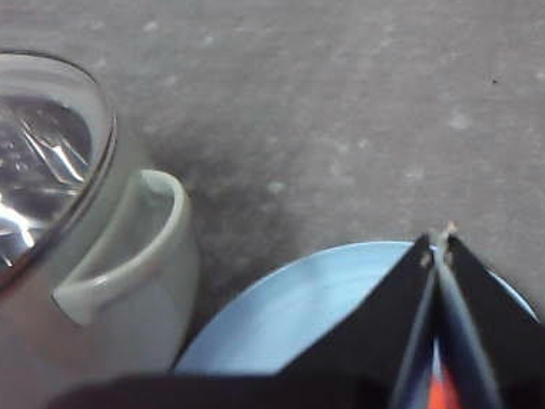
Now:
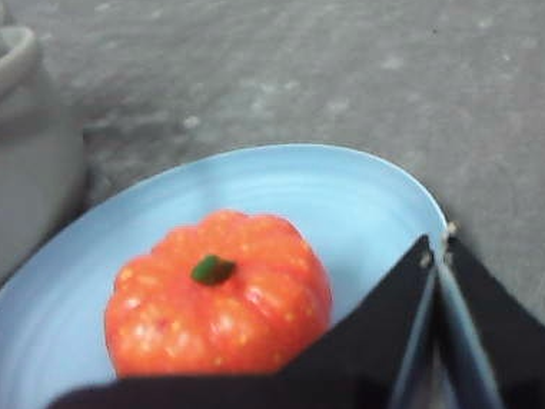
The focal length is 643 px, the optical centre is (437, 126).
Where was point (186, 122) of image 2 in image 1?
[270, 186]
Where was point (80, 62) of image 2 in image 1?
[146, 101]
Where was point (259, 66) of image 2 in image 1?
[328, 117]
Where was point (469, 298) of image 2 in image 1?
on the gripper
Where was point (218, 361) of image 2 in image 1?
out of view
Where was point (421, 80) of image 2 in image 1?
[491, 146]
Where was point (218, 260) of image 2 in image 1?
out of view
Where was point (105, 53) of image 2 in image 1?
[168, 91]
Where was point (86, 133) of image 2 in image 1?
hidden
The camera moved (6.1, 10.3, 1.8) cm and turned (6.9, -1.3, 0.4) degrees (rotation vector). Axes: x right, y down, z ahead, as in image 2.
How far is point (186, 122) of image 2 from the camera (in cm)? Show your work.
In image 1: (270, 186)
Lens distortion: small
With the camera's turn undone = (270, 186) rotated by (-6.9, 1.3, -0.4) degrees = (283, 266)
Parallax in y = 266 - 122 = 144 px
Pixels from centre = 266 - 126 = 140 px
Depth = (focal length * move down - pixels from centre * move ahead) / parallax = (643 * 10.3 - 140 * 1.8) / 144 = (6622.9 - 252) / 144 = 6370.9 / 144 = 44.2 cm
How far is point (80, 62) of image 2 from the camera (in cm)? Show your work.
In image 1: (146, 101)
Lens distortion: small
With the camera's turn undone = (146, 101) rotated by (-6.9, 1.3, -0.4) degrees = (163, 180)
Parallax in y = 180 - 62 = 118 px
Pixels from centre = 180 - 126 = 54 px
Depth = (focal length * move down - pixels from centre * move ahead) / parallax = (643 * 10.3 - 54 * 1.8) / 118 = (6622.9 - 97.2) / 118 = 6525.7 / 118 = 55.3 cm
